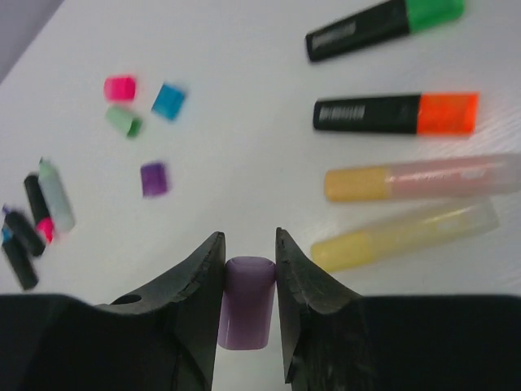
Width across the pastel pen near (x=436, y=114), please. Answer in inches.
1.0 inches

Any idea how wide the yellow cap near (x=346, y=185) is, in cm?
2.2 centimeters

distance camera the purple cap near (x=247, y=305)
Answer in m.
0.137 meters

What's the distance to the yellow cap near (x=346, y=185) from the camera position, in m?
0.224 meters

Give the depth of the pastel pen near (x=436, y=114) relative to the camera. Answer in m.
0.200 meters

